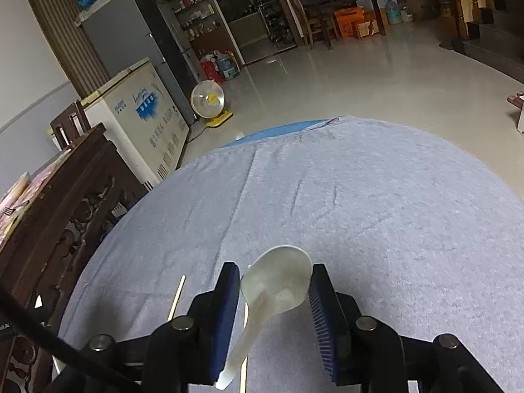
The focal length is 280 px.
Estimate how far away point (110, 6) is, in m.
1.893
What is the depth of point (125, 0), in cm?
189.7
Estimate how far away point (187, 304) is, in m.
0.381
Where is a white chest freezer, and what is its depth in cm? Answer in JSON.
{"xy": [146, 126], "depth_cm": 180.0}
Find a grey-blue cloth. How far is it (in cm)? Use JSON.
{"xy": [413, 227], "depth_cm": 33.7}
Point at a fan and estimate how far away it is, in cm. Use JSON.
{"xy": [206, 98], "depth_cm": 237.2}
